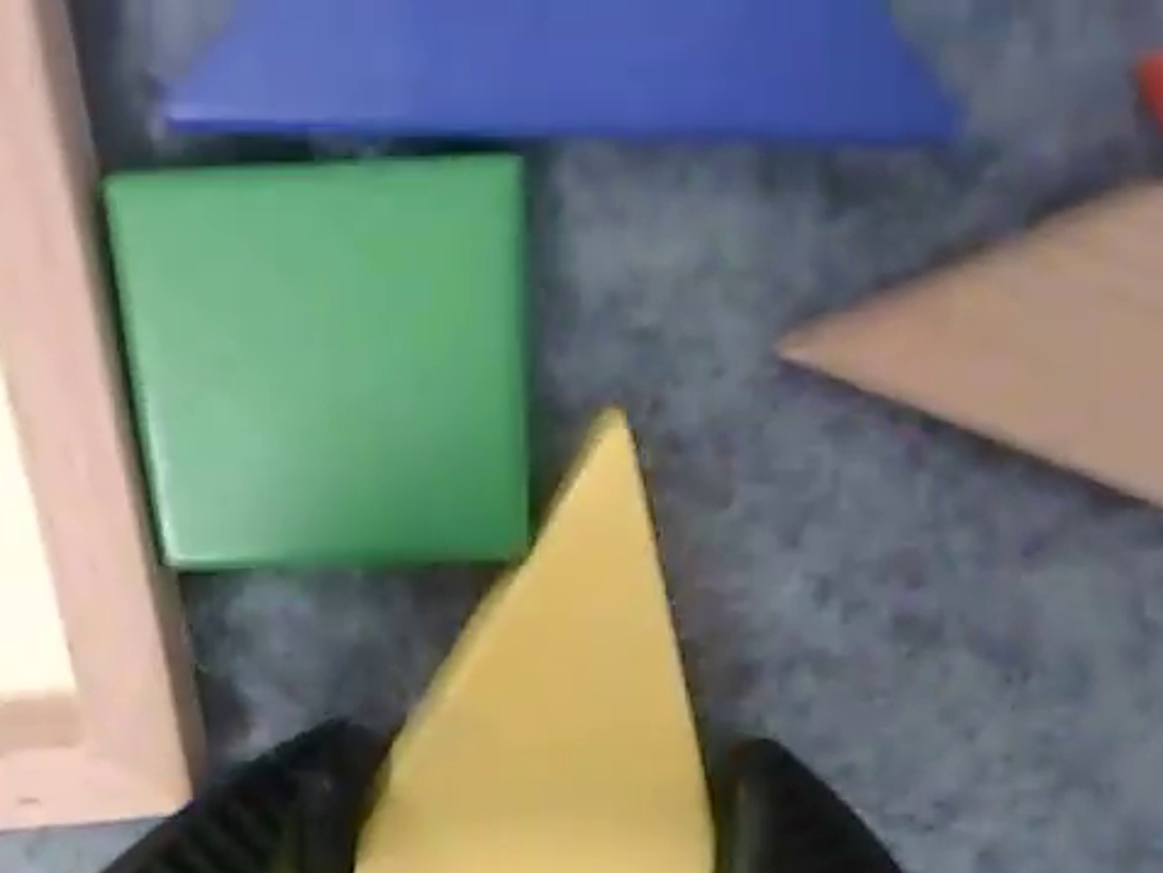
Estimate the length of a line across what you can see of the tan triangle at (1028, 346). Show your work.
Physical size ≈ 2.1 cm
Endpoints: (992, 438), (1085, 202)
Size in pixels = sqrt((1085 - 992)^2 + (438 - 202)^2) = 254 px
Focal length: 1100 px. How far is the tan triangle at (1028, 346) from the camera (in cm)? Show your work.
Depth = focal length * physical size / size in pixels = 1100 * 2.1 / 254 = 9.1 cm
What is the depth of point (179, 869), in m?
0.097
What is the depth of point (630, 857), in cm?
11.3
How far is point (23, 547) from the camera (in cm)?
11.0
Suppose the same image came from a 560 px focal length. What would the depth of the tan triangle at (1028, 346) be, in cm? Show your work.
Depth = focal length * physical size / size in pixels = 560 * 2.1 / 254 = 4.6 cm
